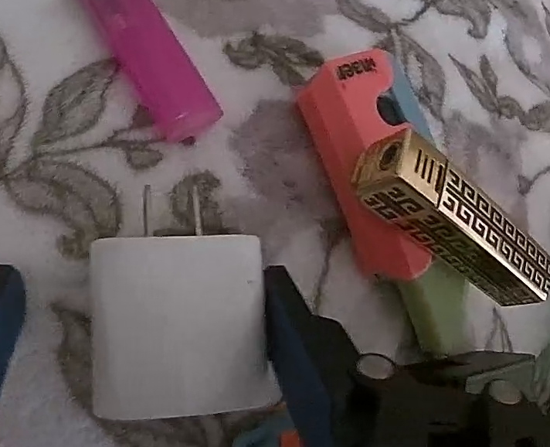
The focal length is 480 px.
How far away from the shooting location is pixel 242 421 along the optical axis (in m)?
0.130

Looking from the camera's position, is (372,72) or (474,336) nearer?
(372,72)

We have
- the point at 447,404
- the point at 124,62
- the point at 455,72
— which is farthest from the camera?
the point at 455,72

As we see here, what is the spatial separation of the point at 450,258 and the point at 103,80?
11.9 centimetres

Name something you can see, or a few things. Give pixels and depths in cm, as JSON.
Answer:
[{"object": "magenta lighter", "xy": [134, 33], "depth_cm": 12.8}, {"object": "white plug charger", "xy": [181, 331], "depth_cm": 10.4}]

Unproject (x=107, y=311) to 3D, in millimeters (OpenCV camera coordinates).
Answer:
(-37, 21, 102)

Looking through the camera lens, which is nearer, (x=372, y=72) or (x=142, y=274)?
(x=142, y=274)

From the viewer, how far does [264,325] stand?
11.1cm

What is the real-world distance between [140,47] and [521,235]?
130 mm

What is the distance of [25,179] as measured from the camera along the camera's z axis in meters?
0.117

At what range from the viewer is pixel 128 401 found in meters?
0.098

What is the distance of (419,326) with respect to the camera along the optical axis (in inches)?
5.91

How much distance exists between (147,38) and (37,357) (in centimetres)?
9.7

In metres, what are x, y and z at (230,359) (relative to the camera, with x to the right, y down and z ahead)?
(-0.009, 0.031, 0.106)

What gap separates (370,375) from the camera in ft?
0.277

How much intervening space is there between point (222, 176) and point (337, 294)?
5.1cm

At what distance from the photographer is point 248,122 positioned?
0.480 ft

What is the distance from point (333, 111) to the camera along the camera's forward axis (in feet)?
0.456
